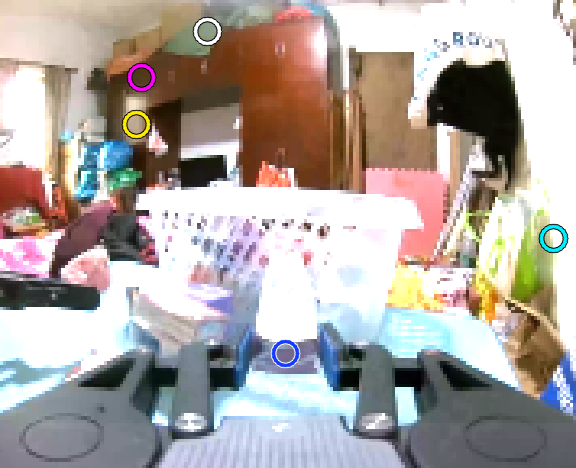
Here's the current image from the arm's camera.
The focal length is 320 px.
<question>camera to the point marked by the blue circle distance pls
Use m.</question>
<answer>0.12 m.</answer>
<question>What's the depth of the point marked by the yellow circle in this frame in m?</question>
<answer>3.12 m.</answer>
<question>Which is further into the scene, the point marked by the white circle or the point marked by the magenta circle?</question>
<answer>The point marked by the magenta circle.</answer>
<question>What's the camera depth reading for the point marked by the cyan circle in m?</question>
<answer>0.71 m.</answer>
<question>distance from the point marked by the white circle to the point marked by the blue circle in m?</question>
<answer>3.32 m.</answer>
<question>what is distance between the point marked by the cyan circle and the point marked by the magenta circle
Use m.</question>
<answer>3.81 m.</answer>
